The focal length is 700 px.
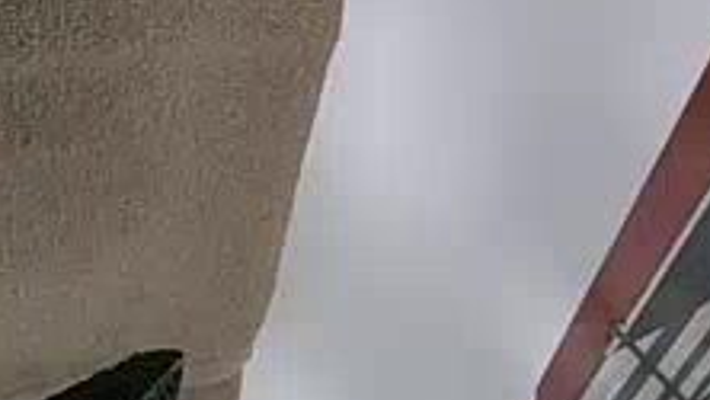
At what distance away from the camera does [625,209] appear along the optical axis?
1.953ft

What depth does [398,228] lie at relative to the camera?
436 millimetres

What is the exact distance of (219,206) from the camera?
324 millimetres

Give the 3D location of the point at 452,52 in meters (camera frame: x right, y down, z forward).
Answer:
(0.051, -0.077, 0.355)

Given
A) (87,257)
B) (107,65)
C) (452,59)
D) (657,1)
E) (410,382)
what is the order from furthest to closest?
(410,382), (657,1), (452,59), (87,257), (107,65)

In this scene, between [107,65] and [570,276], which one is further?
[570,276]

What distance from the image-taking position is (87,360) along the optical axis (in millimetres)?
342

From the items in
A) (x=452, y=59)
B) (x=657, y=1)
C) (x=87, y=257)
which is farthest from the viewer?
(x=657, y=1)

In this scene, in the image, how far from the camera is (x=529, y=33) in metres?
0.37

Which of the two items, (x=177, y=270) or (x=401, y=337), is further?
(x=401, y=337)

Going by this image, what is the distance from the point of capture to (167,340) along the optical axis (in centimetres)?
36.1

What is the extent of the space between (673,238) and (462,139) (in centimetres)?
304.0

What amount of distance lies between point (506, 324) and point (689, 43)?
29.2 centimetres

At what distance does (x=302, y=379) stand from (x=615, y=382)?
13.752 feet

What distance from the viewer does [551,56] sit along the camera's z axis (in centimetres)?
39.7

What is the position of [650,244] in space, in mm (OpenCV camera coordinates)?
(1416, 218, 3160)

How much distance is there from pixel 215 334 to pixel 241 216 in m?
0.08

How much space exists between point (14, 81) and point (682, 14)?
0.40m

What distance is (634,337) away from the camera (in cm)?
378.9

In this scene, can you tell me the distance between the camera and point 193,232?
32.6cm

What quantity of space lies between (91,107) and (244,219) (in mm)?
94

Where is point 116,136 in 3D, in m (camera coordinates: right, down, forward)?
(-0.088, -0.025, 0.277)
